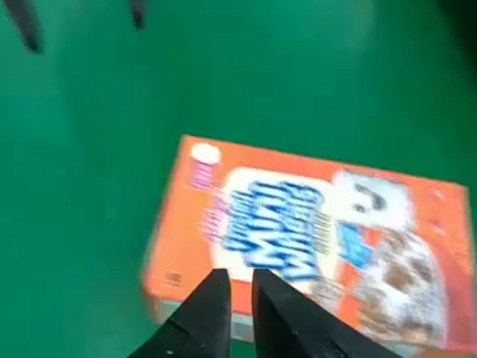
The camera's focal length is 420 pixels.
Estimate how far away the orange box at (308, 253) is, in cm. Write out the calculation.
Actual span ≈ 12.0 cm
Edges: (157, 226), (475, 283)
Apparent span = sqrt((475 - 157)^2 + (283 - 226)^2) = 323 px
Distance from the camera = focal length * actual span / apparent span = 420 * 12.0 / 323 = 15.6 cm
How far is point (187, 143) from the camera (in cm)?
17.7
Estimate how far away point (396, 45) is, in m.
0.282
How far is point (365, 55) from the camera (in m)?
0.275
